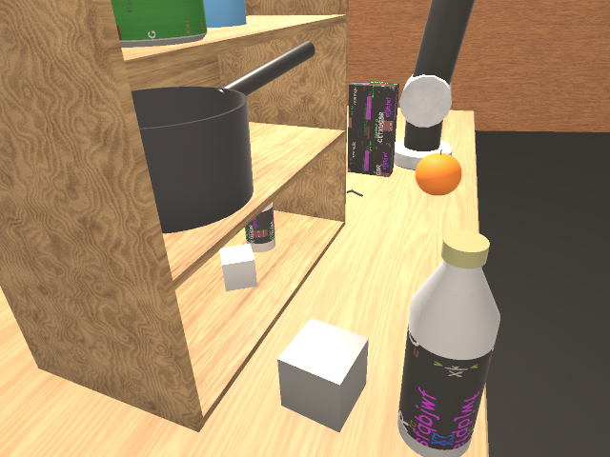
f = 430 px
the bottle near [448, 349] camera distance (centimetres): 30.4
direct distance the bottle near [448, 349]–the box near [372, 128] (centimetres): 62.9
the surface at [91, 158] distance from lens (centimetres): 28.1
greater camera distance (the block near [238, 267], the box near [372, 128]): box
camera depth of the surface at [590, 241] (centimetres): 222.9
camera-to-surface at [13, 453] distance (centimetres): 38.1
